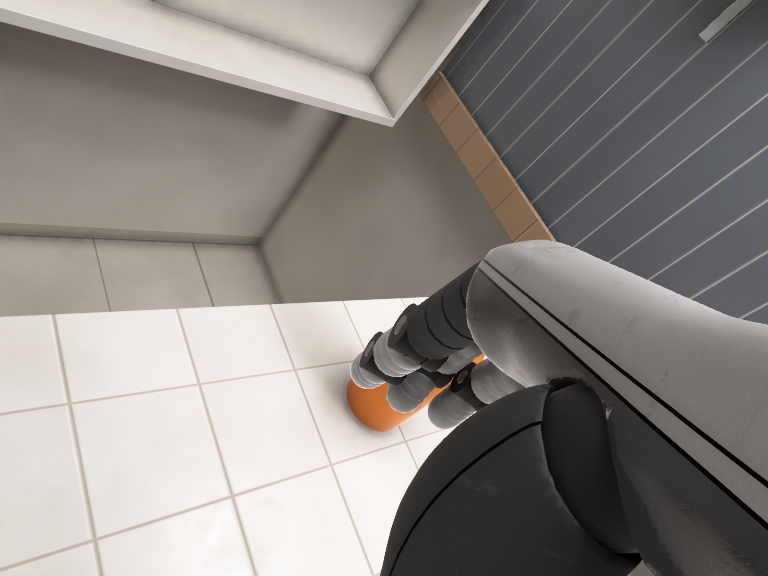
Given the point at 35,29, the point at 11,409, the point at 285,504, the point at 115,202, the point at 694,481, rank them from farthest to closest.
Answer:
1. the point at 115,202
2. the point at 35,29
3. the point at 285,504
4. the point at 11,409
5. the point at 694,481

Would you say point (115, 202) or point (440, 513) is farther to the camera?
point (115, 202)

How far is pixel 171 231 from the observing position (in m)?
1.667

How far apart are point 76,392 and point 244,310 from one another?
175 millimetres

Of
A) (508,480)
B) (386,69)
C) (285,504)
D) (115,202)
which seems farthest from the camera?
(115,202)

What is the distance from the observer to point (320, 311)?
602mm

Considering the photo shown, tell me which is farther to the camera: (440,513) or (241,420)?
(241,420)

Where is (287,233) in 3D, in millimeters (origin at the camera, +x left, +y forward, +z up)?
(324, 1779, 183)

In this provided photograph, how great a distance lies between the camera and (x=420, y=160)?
134.2 centimetres

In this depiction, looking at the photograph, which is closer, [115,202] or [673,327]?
[673,327]

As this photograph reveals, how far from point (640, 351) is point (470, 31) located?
128.9 cm

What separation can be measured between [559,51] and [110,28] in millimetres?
744

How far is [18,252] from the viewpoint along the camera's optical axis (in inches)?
54.93

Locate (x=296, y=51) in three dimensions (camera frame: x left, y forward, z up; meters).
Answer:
(0.179, 1.083, 0.483)

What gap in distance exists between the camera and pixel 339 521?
46.5 centimetres

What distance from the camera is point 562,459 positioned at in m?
0.095

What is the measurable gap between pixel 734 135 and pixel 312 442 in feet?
2.408

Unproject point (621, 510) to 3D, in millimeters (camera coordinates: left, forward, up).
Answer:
(-40, 90, -38)

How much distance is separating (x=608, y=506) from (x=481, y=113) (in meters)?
1.083

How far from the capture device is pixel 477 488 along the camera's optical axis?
0.100 metres

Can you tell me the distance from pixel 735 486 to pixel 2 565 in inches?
15.70

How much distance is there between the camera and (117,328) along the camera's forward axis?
450 millimetres

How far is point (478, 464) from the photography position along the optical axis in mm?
102
